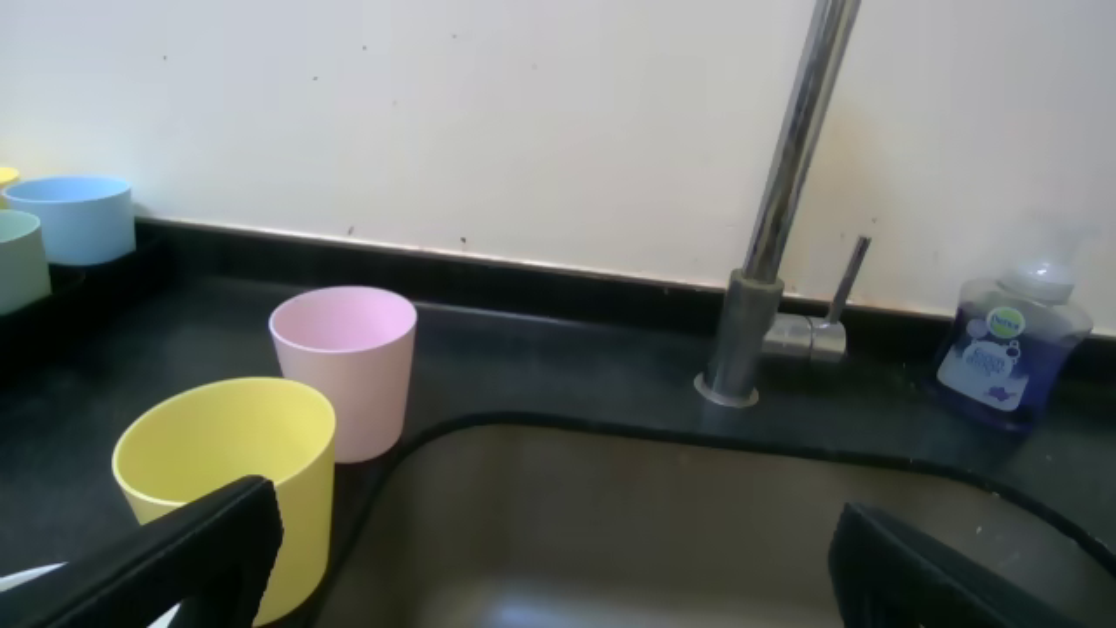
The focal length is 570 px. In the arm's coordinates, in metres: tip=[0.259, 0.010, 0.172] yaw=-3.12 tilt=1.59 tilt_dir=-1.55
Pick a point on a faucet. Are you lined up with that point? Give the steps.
Faucet: at (794, 175)
Going straight down, the gripper lands: below the picture
Error right in the picture ≈ 0.146 m
Error up in the picture ≈ 0.294 m
Picture right, in the arm's axes = (cos(yaw), sin(yaw)) = (cos(-3.12), sin(-3.12)) = (-1.000, -0.022)
Picture up, in the arm's axes = (-sin(yaw), cos(yaw)) = (0.022, -1.000)
Move = error right · picture right + error up · picture up = 0.146 · (-1.000, -0.022) + 0.294 · (0.022, -1.000) = (-0.140, -0.297) m
New position = tip + move = (0.259, 0.010) + (-0.140, -0.297) = (0.119, -0.287) m
Length of the move = √((-0.140)² + (-0.297)²) = 0.328 m
Lined up (within 0.02 m)? 0.328 ≥ 0.02, so no
